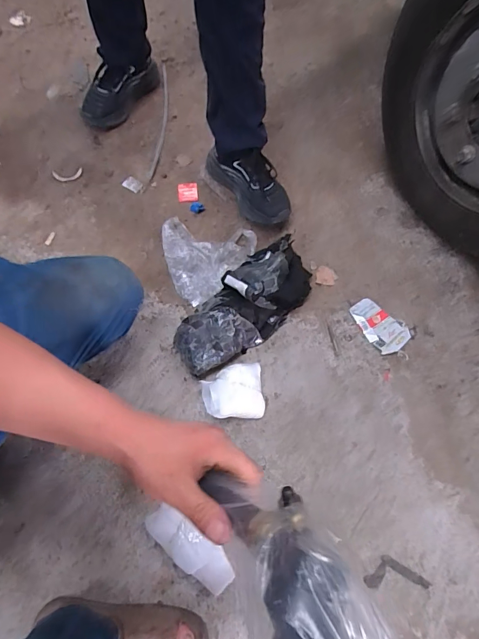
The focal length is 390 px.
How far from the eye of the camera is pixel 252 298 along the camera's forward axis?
2.470 ft

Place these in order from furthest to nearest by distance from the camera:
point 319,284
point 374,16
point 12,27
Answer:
point 374,16
point 12,27
point 319,284

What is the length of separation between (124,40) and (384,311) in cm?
85.6

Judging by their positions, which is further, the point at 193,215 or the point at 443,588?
the point at 193,215

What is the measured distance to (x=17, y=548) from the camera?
63.4 cm

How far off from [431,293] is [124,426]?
0.82 metres

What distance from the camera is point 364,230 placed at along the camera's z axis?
979mm

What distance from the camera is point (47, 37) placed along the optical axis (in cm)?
109.0

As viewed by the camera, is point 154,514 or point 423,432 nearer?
point 154,514

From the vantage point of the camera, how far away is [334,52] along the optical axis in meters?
1.22

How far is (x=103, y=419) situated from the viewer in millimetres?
324

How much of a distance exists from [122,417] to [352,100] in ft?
3.63

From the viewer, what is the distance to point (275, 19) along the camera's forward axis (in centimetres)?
120.7

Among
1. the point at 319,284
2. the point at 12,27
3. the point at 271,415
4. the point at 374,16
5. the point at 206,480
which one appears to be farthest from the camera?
the point at 374,16

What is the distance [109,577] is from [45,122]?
3.324ft

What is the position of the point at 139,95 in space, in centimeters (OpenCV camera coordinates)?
(-25.4, -54.8, 99.2)

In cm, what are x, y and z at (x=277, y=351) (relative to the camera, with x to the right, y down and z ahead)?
(7.4, 7.2, 82.0)

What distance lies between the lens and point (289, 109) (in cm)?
109.7

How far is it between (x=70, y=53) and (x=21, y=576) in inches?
49.01

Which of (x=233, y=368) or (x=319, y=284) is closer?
(x=233, y=368)

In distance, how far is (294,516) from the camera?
266 mm

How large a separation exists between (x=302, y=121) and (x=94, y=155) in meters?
0.55

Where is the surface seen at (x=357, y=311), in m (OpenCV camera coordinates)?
(0.254, -0.012, 0.884)
